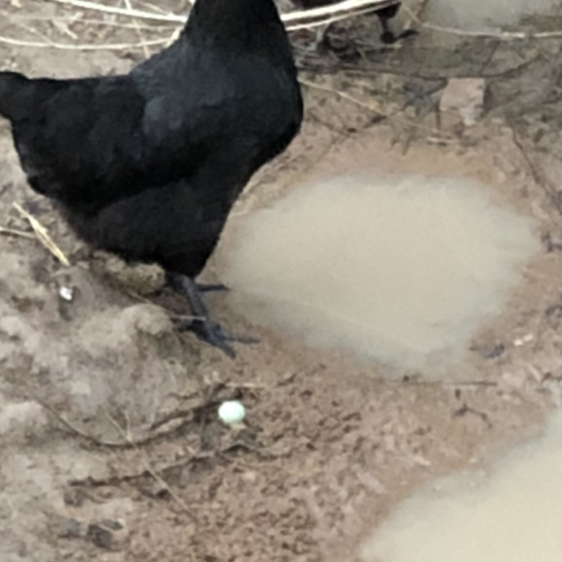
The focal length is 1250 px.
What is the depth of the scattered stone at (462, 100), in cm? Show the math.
Opposite edges: (453, 77), (453, 129)
Real size: about 17.0 cm
Apparent size = 129 - 77 = 52 px
Distance = focal length * real size / apparent size = 1250 * 17.0 / 52 = 408.7 cm
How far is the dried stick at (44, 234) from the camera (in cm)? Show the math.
Opposite edges: (17, 202), (65, 266)
Real size: about 22.3 cm
Apparent size = sqrt((65 - 17)^2 + (266 - 202)^2) = 80 px
Distance = focal length * real size / apparent size = 1250 * 22.3 / 80 = 348.4 cm
